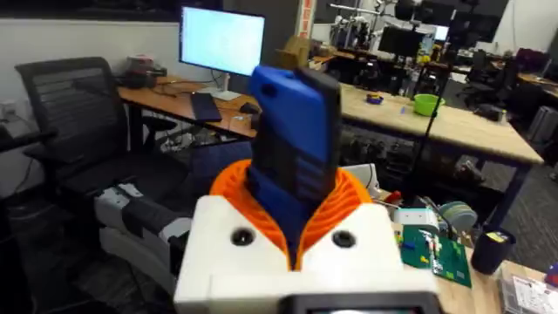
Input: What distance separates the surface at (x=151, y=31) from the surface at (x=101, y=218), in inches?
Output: Straight-line distance, the surface at (x=151, y=31) to the surface at (x=101, y=218): 98.2 inches.
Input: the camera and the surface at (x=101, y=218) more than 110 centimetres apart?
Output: no
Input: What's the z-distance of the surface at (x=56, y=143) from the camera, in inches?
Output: The distance from the camera to the surface at (x=56, y=143) is 62.0 inches.
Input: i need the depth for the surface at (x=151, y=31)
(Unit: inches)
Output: The surface at (x=151, y=31) is at a depth of 103.6 inches.
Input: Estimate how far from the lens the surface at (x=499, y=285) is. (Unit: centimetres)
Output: The distance between the lens and the surface at (x=499, y=285) is 72.9 centimetres.
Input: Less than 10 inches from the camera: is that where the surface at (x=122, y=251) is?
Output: no
